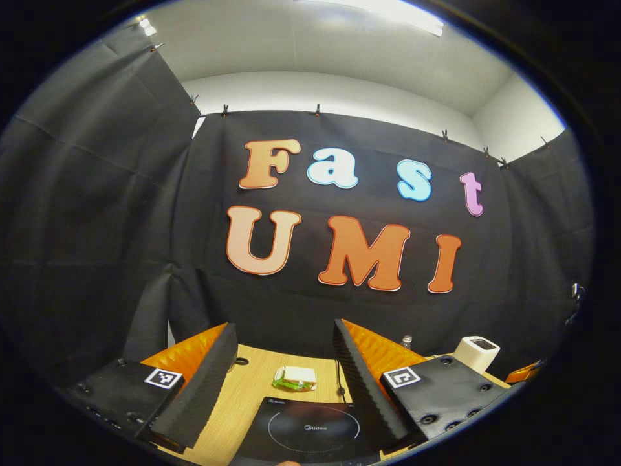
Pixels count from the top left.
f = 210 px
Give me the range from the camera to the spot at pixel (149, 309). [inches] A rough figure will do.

25

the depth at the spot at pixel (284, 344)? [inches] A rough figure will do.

32

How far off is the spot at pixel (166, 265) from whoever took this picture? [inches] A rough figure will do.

31

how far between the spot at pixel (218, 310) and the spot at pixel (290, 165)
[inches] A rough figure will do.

34

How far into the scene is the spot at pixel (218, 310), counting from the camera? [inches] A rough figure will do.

34

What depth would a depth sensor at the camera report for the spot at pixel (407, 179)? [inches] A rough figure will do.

33

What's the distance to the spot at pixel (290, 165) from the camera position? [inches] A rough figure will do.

35

